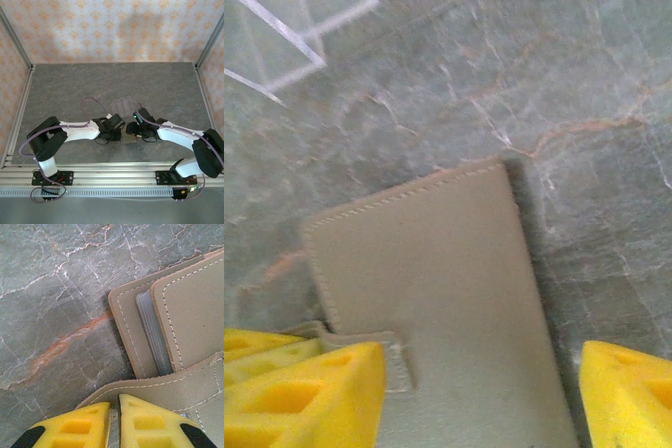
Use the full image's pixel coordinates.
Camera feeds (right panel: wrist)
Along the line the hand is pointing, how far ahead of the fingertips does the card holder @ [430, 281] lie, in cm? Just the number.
2
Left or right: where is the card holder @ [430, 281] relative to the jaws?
left
